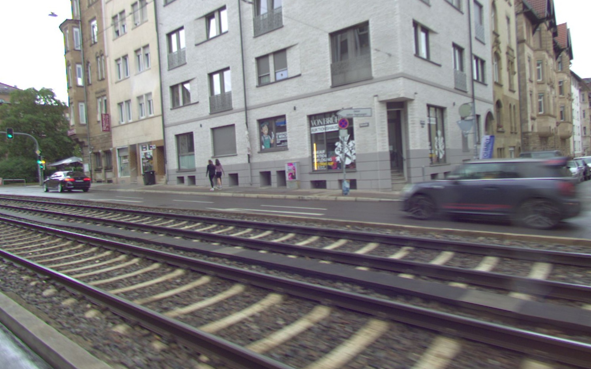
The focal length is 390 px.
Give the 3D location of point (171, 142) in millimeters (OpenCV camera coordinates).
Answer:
(-8765, -2920, 27580)

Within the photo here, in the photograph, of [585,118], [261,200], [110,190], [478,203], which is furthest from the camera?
[585,118]

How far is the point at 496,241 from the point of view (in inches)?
254

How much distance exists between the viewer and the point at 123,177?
109 ft

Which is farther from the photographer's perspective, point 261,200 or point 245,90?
point 245,90

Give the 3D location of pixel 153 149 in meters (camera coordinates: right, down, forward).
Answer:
(-10.65, -2.56, 29.39)

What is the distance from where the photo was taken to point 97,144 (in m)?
35.5

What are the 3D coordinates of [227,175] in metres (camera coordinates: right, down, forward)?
(-4.09, -0.52, 23.82)

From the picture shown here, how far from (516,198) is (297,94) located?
13489mm

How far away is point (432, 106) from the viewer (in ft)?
63.8

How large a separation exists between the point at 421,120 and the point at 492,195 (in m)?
9.86

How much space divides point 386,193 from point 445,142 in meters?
5.84

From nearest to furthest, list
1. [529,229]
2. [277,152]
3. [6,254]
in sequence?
1. [6,254]
2. [529,229]
3. [277,152]

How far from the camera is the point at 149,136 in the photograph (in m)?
29.8

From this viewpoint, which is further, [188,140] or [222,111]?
[188,140]

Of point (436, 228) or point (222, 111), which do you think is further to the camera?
point (222, 111)

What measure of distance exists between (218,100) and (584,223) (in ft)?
66.7

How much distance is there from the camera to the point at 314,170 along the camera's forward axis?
19843mm

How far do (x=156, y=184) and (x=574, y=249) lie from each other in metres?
27.7

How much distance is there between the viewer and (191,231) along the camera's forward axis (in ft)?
32.3

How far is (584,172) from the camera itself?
24.1 feet

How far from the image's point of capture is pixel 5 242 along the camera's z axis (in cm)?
952

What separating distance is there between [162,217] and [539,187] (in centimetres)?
980
